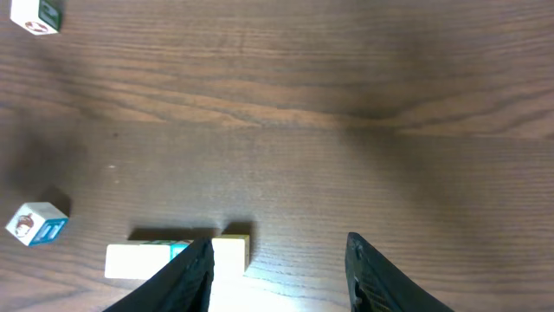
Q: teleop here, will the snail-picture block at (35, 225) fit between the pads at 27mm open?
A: No.
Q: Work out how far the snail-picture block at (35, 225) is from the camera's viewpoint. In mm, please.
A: From where the picture was taken, the snail-picture block at (35, 225) is about 269mm away.
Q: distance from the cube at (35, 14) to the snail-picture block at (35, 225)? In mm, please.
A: The real-world distance between the cube at (35, 14) and the snail-picture block at (35, 225) is approximately 228mm.
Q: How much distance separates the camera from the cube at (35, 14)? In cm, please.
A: Seen from the camera, the cube at (35, 14) lies at a depth of 30.6cm.
